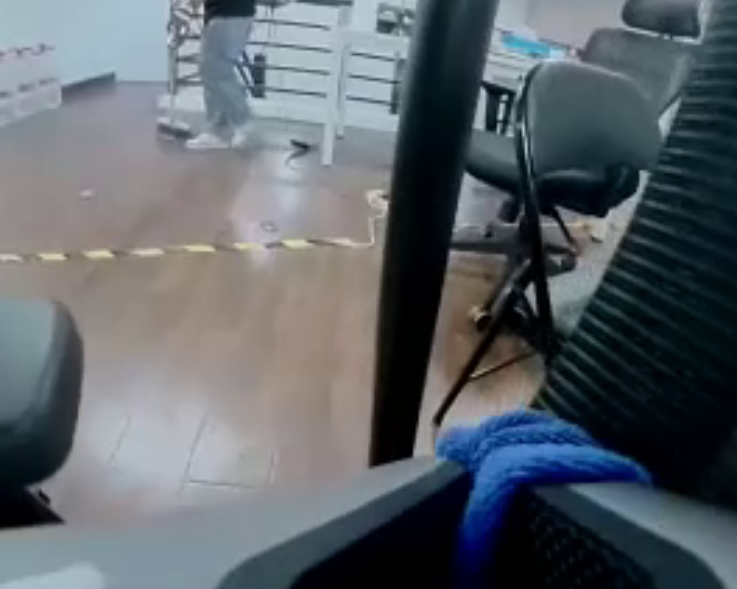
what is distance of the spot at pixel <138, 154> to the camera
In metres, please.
The camera is 2.503 metres from the spot at pixel <138, 154>.

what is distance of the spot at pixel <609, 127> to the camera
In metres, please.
The camera is 0.647 metres from the spot at pixel <609, 127>.

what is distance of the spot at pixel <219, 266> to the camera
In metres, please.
The camera is 1.551 metres from the spot at pixel <219, 266>.

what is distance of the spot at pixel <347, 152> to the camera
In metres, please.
The camera is 2.923 metres from the spot at pixel <347, 152>.

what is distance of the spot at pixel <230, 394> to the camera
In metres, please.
The camera is 1.070 metres from the spot at pixel <230, 394>.

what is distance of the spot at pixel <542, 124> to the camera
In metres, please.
The camera is 0.563 metres from the spot at pixel <542, 124>.

